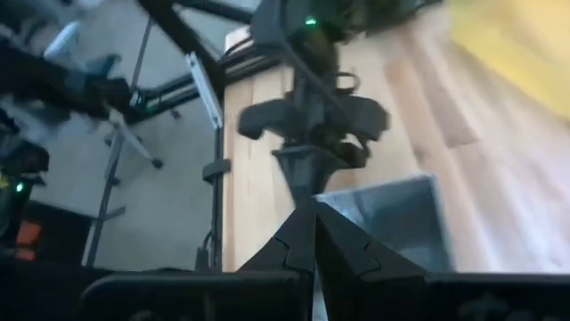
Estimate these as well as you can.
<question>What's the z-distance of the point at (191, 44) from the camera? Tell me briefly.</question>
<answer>About 0.55 m.</answer>
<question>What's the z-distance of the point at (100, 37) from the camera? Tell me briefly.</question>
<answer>About 3.13 m.</answer>
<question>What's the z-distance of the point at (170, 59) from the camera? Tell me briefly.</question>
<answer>About 2.35 m.</answer>
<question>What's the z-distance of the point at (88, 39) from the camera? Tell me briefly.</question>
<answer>About 3.21 m.</answer>
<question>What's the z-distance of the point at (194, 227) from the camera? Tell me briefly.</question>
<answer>About 1.53 m.</answer>
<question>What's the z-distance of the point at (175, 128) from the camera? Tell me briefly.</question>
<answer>About 1.95 m.</answer>
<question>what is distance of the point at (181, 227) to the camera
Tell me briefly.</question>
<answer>It's 1.56 m away.</answer>
